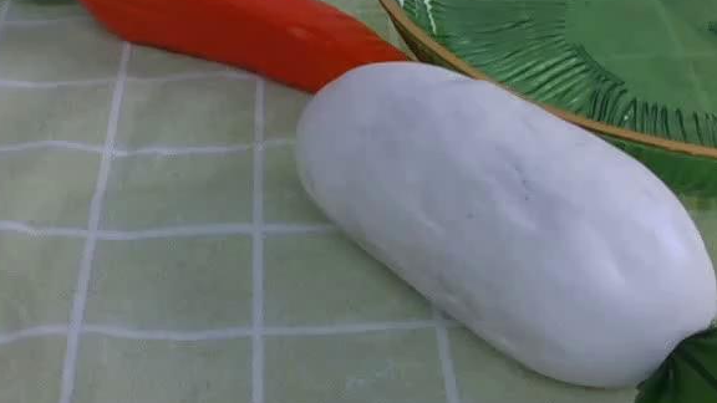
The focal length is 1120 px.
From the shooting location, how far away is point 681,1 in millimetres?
412

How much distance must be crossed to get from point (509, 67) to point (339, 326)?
127 millimetres

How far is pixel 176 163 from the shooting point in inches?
13.53

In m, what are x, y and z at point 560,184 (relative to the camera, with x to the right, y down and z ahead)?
(0.047, -0.004, 0.264)

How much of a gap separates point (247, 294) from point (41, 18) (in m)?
0.16

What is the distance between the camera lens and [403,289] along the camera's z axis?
1.001 ft

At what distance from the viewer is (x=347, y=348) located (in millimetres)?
288

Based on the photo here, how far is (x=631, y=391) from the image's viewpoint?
0.914 feet

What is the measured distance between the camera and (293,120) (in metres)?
0.36

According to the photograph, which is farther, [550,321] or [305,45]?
[305,45]

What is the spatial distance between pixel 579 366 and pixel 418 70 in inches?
3.64

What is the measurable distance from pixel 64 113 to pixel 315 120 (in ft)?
0.32

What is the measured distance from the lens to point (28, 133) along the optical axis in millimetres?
354

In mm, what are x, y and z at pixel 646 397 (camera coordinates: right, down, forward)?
(66, 45, 261)

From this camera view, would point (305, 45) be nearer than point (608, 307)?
No

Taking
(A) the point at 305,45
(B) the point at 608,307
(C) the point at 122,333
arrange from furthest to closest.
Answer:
(A) the point at 305,45, (C) the point at 122,333, (B) the point at 608,307

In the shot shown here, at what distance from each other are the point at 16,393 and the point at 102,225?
0.06 meters

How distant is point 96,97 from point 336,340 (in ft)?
0.44

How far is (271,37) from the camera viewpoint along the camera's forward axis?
0.36 meters

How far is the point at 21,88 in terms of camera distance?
37.3cm

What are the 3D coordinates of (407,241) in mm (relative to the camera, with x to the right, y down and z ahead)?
(12, 10, 282)

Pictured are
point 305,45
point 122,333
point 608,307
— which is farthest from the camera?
point 305,45
